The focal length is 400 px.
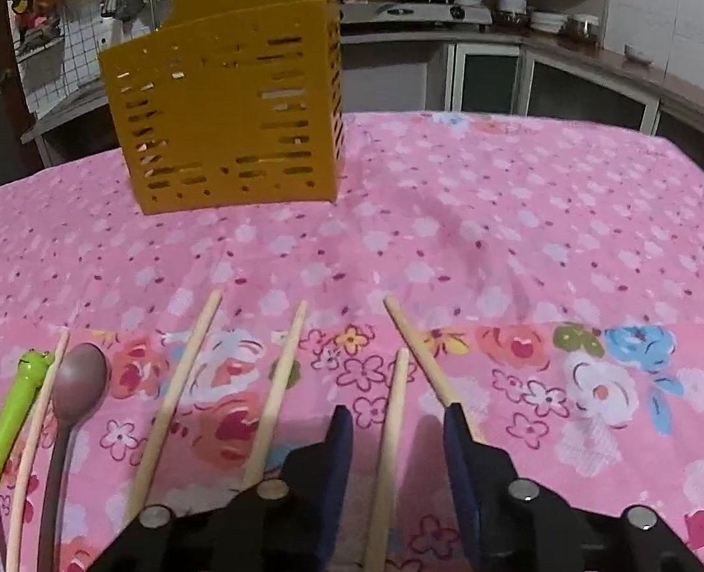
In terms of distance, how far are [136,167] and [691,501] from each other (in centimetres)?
36.1

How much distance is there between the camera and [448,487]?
11.6 centimetres

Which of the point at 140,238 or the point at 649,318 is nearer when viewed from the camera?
the point at 649,318

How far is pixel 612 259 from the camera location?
0.20 meters

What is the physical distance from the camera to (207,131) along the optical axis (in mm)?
228

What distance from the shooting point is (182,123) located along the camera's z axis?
0.23 meters

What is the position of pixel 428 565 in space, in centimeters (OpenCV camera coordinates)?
(2.1, 8.5, 9.8)

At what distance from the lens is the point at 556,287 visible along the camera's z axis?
0.596 ft

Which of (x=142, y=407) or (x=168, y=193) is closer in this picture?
(x=142, y=407)

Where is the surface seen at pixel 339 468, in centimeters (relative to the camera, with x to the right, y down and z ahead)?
(-0.4, 4.4, 8.9)

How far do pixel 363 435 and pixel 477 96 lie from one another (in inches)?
52.68

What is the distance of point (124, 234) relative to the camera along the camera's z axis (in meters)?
0.25

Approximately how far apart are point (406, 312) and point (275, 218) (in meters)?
0.11

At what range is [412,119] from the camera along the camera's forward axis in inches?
14.29

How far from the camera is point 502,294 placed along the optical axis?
7.09 inches

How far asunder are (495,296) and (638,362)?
76 mm

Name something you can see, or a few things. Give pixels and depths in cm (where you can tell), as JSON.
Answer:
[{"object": "table", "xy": [524, 242], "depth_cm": 21.0}, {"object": "chopstick", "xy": [389, 443], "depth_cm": 13.0}, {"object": "fork", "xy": [17, 404]}]
